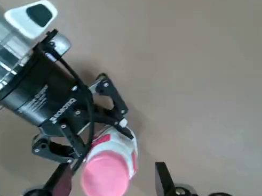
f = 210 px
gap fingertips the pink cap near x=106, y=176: 0.4 in
